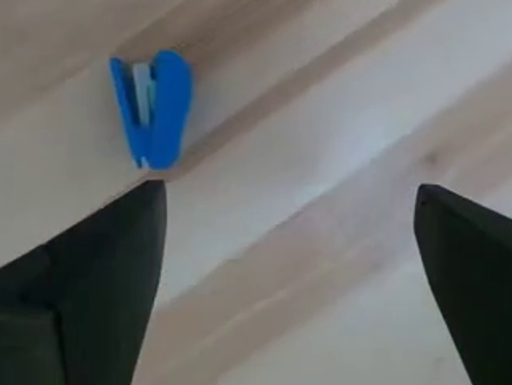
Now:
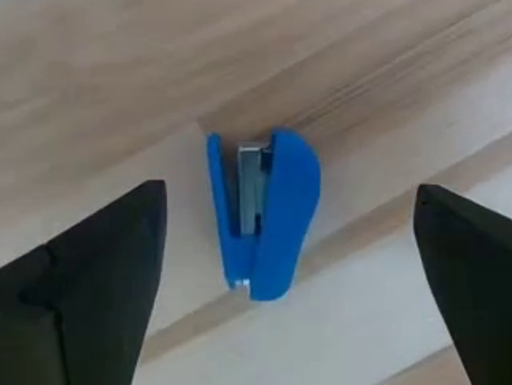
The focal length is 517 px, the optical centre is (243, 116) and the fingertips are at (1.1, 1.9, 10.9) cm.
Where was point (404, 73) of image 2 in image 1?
[254, 7]
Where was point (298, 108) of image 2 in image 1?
[181, 37]
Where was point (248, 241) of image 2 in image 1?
[146, 127]
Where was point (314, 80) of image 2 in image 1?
[189, 17]
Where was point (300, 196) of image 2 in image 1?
[179, 92]
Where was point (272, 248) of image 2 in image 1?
[163, 132]
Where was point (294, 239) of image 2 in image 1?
[178, 123]
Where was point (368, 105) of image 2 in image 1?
[231, 32]
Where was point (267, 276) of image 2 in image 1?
[161, 150]
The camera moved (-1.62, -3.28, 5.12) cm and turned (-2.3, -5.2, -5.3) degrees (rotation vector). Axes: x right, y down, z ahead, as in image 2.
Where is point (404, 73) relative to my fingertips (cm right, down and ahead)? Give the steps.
Match in image 1: (254, 7)
Lens distortion: small
Corrected for the turn = (254, 7) rotated by (2.3, 5.2, 5.3) degrees = (313, -12)
Shift in x = 313 - 404 = -91 px
Pixels from centre = 313 - 243 = 70 px
Depth = (focal length * move right - pixels from centre * move ahead) / shift = (517 * (-1.62) - 70 * 5.12) / (-91) = (-837.54 - 358.4) / (-91) = -1195.94 / (-91) = 13.1 cm
Right of the camera = (x - centre x) * depth / focal length = (404 - 243) * 13.1 / 517 = 4.1 cm
Down from the camera = (y - centre y) * depth / focal length = (73 - 116) * 13.1 / 517 = -1.1 cm
Offset = (right, down, depth) - fingertips = (4.1, -1.1, 13.1) - (1.1, 1.9, 10.9) = (3.0, -3.0, 2.2) cm
Would closing now pinch that exact spot? no
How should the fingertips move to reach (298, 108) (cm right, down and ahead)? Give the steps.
Match in image 1: (181, 37)
Lens distortion: small
Corrected for the turn = (181, 37) rotated by (2.3, 5.2, 5.3) degrees = (236, 13)
Shift in y = 13 - 108 = -95 px
Pixels from centre = 13 - 116 = -103 px
Depth = (focal length * move down - pixels from centre * move ahead) / shift = (517 * (-3.28) - (-103) * 5.12) / (-95) = (-1695.76 - (-527.36)) / (-95) = -1168.4 / (-95) = 12.3 cm
Right of the camera = (x - centre x) * depth / focal length = (298 - 243) * 12.3 / 517 = 1.3 cm
Down from the camera = (y - centre y) * depth / focal length = (108 - 116) * 12.3 / 517 = -0.2 cm
Offset = (right, down, depth) - fingertips = (1.3, -0.2, 12.3) - (1.1, 1.9, 10.9) = (0.2, -2.1, 1.4) cm
Would closing now pinch that exact spot? no
